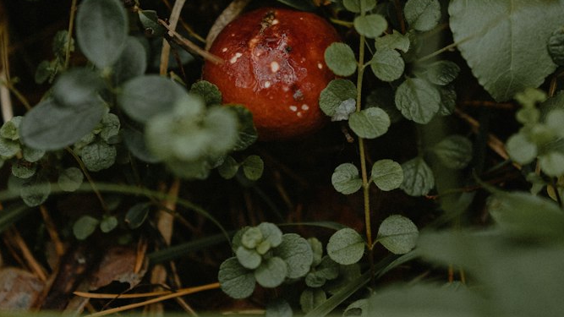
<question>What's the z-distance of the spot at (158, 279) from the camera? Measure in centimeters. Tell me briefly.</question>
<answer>Approximately 28.5cm.</answer>
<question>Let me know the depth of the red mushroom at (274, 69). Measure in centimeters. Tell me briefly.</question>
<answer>It's roughly 26.5cm from the lens.</answer>
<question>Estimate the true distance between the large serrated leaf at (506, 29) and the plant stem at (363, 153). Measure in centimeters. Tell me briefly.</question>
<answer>Roughly 5.3cm.</answer>
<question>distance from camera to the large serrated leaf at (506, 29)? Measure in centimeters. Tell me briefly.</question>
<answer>Around 25.9cm.</answer>
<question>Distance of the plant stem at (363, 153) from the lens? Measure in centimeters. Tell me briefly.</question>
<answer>That's 26.2cm.</answer>
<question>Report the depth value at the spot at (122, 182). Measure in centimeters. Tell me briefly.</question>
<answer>28.5cm or so.</answer>
